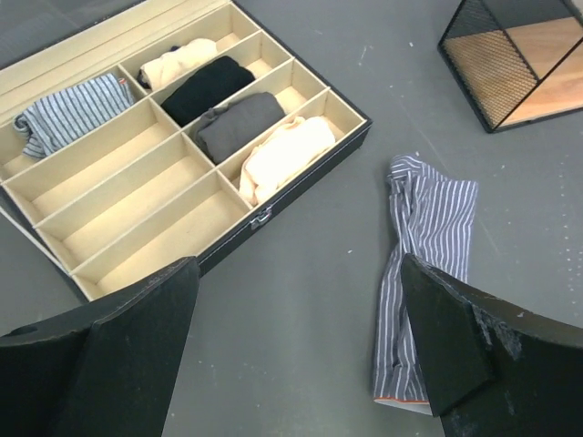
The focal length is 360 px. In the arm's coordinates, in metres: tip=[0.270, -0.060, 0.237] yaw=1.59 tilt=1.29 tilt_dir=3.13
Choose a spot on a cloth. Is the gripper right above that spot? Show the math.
Cloth: at (67, 114)
Spot straight below the gripper: (278, 329)
Error right in the picture ≈ -0.216 m
Error up in the picture ≈ 0.192 m
Picture right, in the arm's axes = (cos(yaw), sin(yaw)) = (cos(1.59), sin(1.59)) = (-0.019, 1.000)
Picture up, in the arm's axes = (-sin(yaw), cos(yaw)) = (-1.000, -0.019)
Move = error right × picture right + error up × picture up = -0.216 × (-0.019, 1.000) + 0.192 × (-1.000, -0.019) = (-0.188, -0.220) m
Goal = tip + move = (0.270, -0.060) + (-0.188, -0.220) = (0.082, -0.280) m
Distance to move = √((-0.188)² + (-0.220)²) = 0.289 m
Lined up (within 0.02 m)? 0.289 ≥ 0.02, so no
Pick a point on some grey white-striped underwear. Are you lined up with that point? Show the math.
Grey white-striped underwear: at (432, 205)
Spot straight below the gripper: (278, 329)
Error right in the picture ≈ 0.179 m
Error up in the picture ≈ 0.143 m
Picture right, in the arm's axes = (cos(yaw), sin(yaw)) = (cos(1.59), sin(1.59)) = (-0.019, 1.000)
Picture up, in the arm's axes = (-sin(yaw), cos(yaw)) = (-1.000, -0.019)
Move = error right × picture right + error up × picture up = 0.179 × (-0.019, 1.000) + 0.143 × (-1.000, -0.019) = (-0.146, 0.176) m
Goal = tip + move = (0.270, -0.060) + (-0.146, 0.176) = (0.124, 0.116) m
Distance to move = √((-0.146)² + 0.176²) = 0.229 m
Lined up (within 0.02 m)? 0.229 ≥ 0.02, so no
